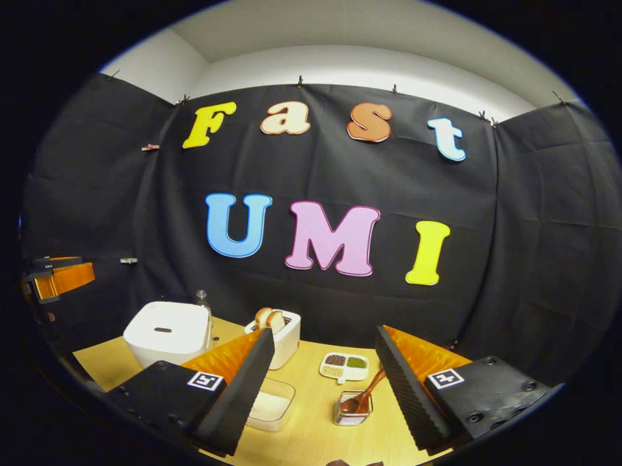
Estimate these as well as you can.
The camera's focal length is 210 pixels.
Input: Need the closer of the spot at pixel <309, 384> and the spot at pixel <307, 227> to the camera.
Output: spot at pixel <309, 384>
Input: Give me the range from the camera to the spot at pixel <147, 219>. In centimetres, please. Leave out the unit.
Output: 88.6
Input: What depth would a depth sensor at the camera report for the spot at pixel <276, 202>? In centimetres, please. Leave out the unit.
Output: 86.9
